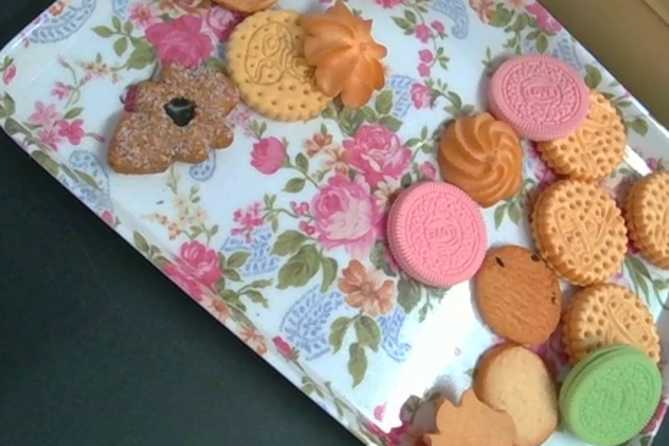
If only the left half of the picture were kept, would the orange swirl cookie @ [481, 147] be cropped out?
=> yes
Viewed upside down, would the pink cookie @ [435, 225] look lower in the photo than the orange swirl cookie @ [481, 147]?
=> no
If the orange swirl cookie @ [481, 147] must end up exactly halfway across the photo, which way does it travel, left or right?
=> left
